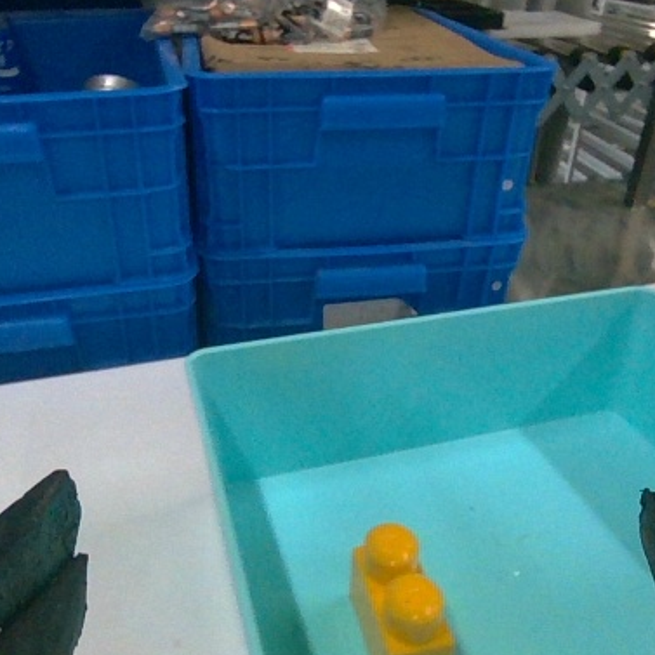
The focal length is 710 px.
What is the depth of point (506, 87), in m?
0.602
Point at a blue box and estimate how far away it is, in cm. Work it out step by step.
Location: (353, 157)
Opposite edges: (193, 142), (535, 120)
Apparent span = √((535 − 193)² + (142 − 120)²) = 343 px
Physical span ≈ 30.3 cm
Distance = focal length × physical span ÷ apparent span = 710 × 30.3 ÷ 343 = 62.7 cm
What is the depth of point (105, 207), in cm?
54.6
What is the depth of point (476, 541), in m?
0.406
